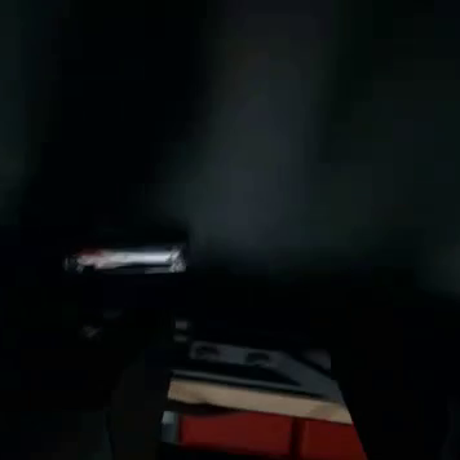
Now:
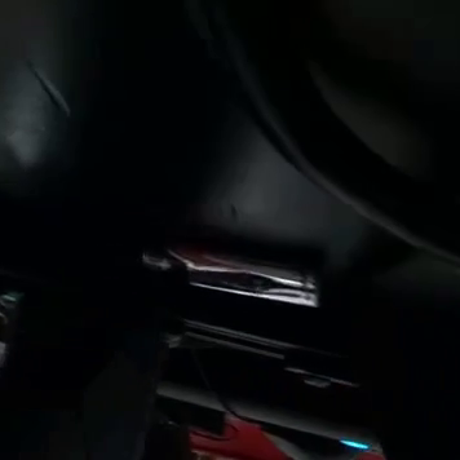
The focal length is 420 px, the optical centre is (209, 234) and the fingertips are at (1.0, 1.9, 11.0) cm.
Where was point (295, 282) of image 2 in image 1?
[165, 259]
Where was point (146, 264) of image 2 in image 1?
[66, 270]
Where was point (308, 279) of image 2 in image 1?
[173, 253]
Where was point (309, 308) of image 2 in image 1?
[178, 275]
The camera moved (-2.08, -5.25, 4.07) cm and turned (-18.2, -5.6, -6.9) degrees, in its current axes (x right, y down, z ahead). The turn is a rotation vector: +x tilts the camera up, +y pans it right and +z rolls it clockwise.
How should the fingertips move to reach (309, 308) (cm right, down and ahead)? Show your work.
Same point in image 1: (178, 275)
Lens distortion: small
Corrected for the turn = (178, 275) rotated by (18.2, 5.6, 6.9) degrees = (223, 139)
Shift in y = 139 - 308 = -169 px
Pixels from centre = 139 - 234 = -95 px
Depth = (focal length * move down - pixels from centre * move ahead) / shift = (420 * (-5.25) - (-95) * 4.07) / (-169) = (-2205 - (-386.65)) / (-169) = -1818.35 / (-169) = 10.8 cm
Right of the camera = (x - centre x) * depth / focal length = (309 - 209) * 10.8 / 420 = 2.6 cm
Down from the camera = (y - centre y) * depth / focal length = (308 - 234) * 10.8 / 420 = 1.9 cm
From the fingertips = (right, down, depth) - fingertips = (2.6, 1.9, 10.8) - (1.0, 1.9, 11.0) = (1.6, 0.0, -0.2) cm
Between the fingers? yes
